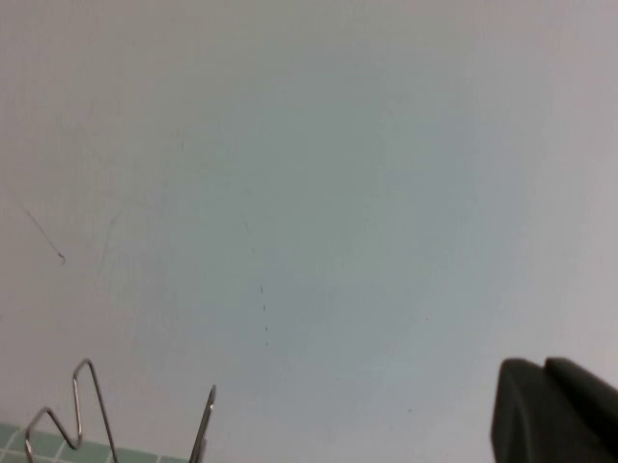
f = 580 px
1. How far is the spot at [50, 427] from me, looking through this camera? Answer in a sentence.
In this image, the depth of the spot at [50, 427] is roughly 24 inches.
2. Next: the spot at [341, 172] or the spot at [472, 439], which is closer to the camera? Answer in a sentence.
Of the spot at [341, 172] and the spot at [472, 439], nearest the camera position is the spot at [341, 172].
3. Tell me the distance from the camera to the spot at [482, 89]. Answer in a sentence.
Relative to the camera, the spot at [482, 89] sits at a depth of 20 inches.
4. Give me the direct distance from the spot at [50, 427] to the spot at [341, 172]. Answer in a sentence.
The distance separating the spot at [50, 427] and the spot at [341, 172] is roughly 16 inches.
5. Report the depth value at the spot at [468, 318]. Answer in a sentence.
The z-distance from the camera to the spot at [468, 318] is 23 inches.
